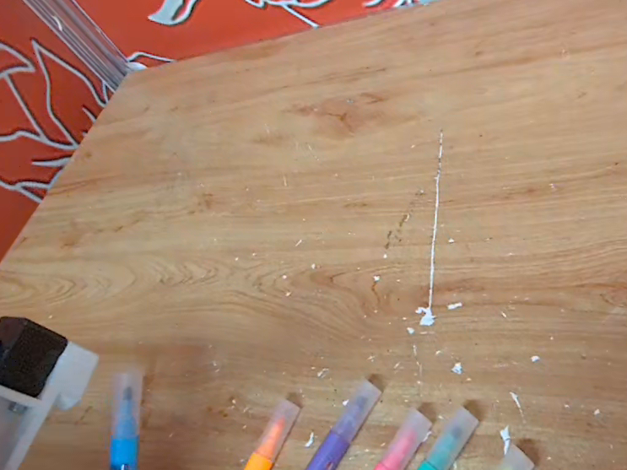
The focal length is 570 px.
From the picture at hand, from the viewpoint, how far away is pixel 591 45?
1.457 ft

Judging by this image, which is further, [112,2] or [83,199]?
[112,2]

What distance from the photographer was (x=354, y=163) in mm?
519

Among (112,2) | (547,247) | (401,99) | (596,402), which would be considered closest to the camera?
(596,402)

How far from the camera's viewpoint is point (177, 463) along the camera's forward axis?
43.9 centimetres

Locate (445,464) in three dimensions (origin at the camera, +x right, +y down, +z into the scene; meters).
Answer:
(0.077, 0.122, 0.319)

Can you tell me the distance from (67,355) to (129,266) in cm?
27.7

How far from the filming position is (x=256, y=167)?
59.7 cm

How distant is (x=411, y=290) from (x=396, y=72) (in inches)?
9.84

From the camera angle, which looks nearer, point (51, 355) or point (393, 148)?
point (51, 355)

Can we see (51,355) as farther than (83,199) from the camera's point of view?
No

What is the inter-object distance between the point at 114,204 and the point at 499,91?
17.58 inches

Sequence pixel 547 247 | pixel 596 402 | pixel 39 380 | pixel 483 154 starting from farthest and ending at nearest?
1. pixel 483 154
2. pixel 547 247
3. pixel 39 380
4. pixel 596 402

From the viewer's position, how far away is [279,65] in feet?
2.263

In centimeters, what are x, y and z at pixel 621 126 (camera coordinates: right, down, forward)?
(22.9, -7.6, 38.4)

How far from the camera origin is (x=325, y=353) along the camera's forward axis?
0.421m

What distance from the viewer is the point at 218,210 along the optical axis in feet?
1.930

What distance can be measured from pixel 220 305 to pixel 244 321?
0.035m

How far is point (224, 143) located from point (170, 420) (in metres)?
0.294

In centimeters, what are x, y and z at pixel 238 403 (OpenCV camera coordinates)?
(-4.9, 11.4, 43.8)

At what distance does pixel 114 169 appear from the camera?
74.5 centimetres

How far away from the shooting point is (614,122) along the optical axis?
38.8 cm

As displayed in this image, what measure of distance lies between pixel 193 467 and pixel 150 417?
6.8 cm
